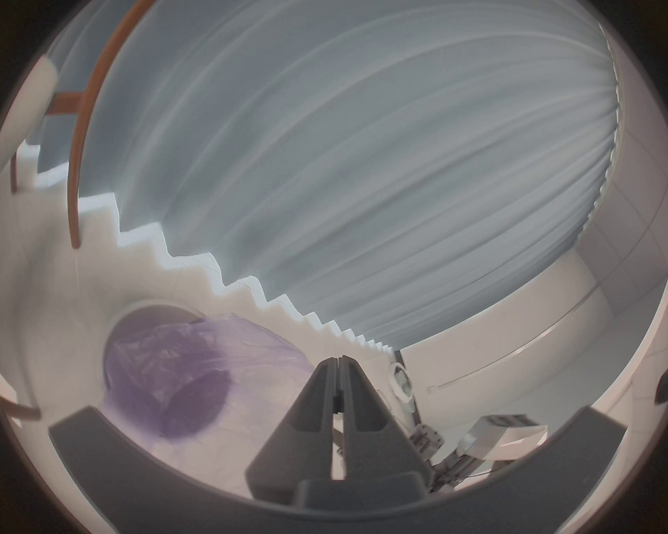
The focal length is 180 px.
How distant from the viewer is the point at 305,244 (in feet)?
2.058

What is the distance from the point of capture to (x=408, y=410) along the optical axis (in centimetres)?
149.4

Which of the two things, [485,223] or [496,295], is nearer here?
[485,223]

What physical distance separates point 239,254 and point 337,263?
330 mm

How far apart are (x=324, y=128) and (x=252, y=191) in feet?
0.726

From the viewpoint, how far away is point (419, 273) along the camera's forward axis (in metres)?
0.799

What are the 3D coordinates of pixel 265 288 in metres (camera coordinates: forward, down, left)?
(0.731, 0.086, 0.285)

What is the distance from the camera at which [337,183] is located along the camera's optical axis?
1.377 ft

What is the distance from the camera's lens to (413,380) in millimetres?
1815

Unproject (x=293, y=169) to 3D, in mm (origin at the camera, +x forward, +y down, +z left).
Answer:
(405, -241, 98)

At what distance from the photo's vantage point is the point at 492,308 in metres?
1.591

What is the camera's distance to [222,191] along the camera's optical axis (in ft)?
1.101

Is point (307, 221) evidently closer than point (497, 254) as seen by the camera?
Yes

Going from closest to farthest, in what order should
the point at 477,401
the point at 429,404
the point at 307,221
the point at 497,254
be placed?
1. the point at 307,221
2. the point at 497,254
3. the point at 477,401
4. the point at 429,404

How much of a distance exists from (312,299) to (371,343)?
41.23 inches

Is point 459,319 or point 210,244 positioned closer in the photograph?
point 210,244

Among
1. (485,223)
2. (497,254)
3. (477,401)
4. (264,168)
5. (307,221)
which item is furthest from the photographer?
(477,401)

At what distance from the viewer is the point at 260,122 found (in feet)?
0.935

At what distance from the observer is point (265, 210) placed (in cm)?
48.8

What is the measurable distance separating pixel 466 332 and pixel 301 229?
2.167 meters

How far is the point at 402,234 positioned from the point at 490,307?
1.915 m

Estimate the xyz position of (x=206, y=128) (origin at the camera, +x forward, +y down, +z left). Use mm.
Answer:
(269, -295, 269)

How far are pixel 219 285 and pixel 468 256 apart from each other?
42.71 inches
